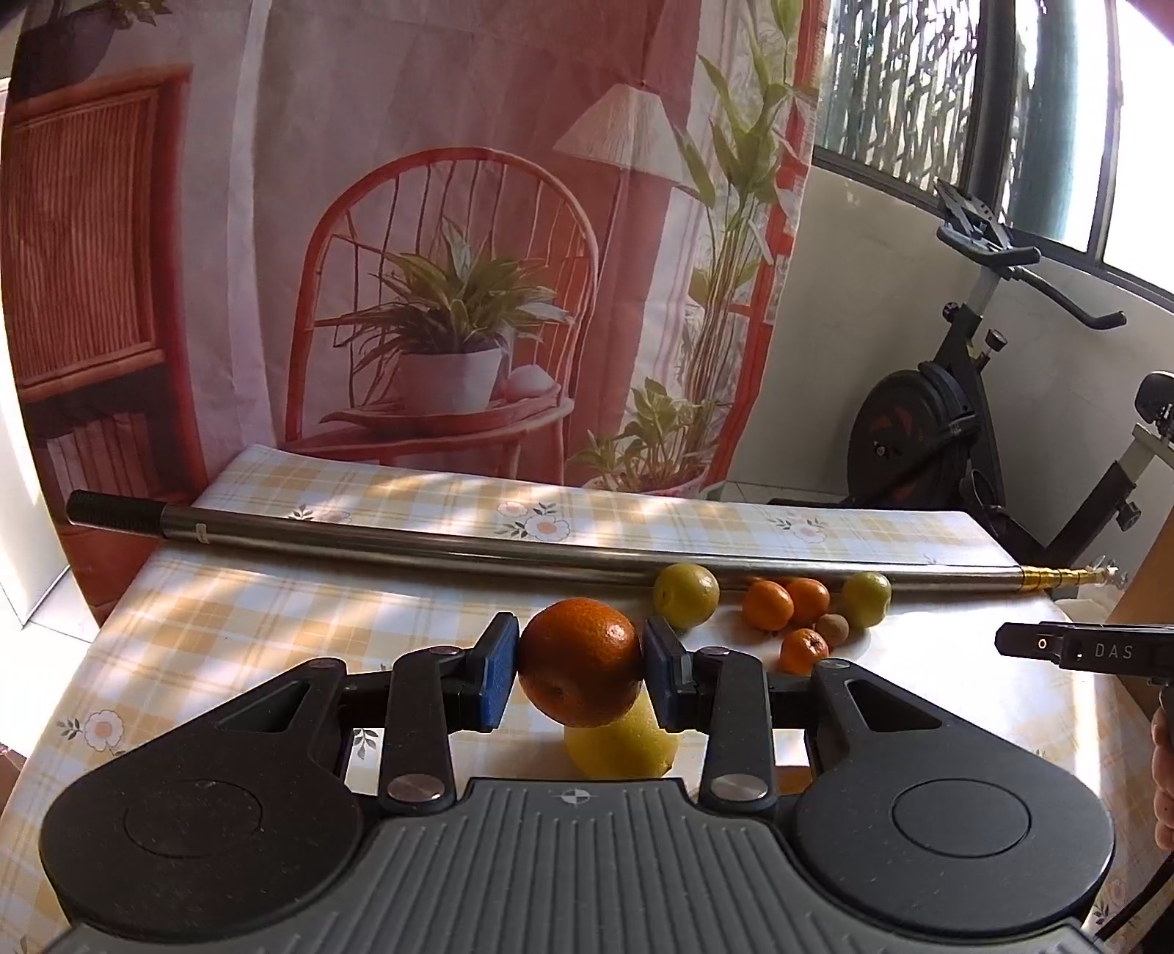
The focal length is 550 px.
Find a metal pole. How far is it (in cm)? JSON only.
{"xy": [441, 540], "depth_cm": 39.4}
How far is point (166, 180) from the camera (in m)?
0.338
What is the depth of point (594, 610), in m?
0.141
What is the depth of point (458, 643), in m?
0.345
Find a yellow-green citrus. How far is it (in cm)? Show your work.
Position in the image: (687, 595)
Opposite edges: (661, 571), (708, 618)
Apparent span = √((708 − 661)² + (618 − 571)²) = 66 px
Real span ≈ 4.8 cm
Depth = focal length × real span / apparent span = 550 × 4.8 / 66 = 40.0 cm
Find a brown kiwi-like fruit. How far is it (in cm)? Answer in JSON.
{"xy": [833, 630], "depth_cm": 37.6}
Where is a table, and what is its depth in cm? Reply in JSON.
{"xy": [243, 624], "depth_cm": 31.5}
